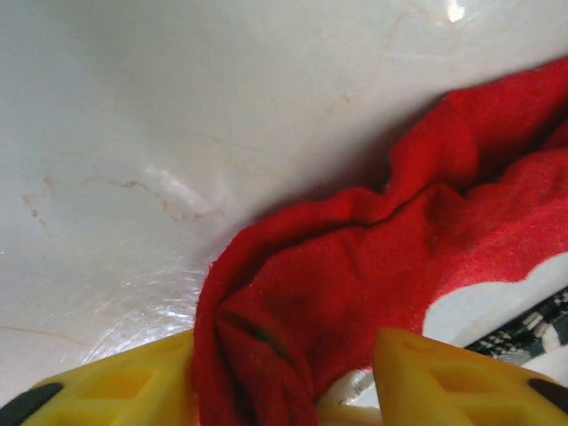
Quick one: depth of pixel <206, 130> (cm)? about 6.3 cm
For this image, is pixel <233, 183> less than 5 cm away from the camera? no
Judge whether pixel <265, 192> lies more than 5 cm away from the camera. yes
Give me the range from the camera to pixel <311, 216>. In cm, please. about 7.9 cm
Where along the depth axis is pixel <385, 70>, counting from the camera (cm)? about 6.6 cm
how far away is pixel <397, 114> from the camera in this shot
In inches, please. about 2.9 in
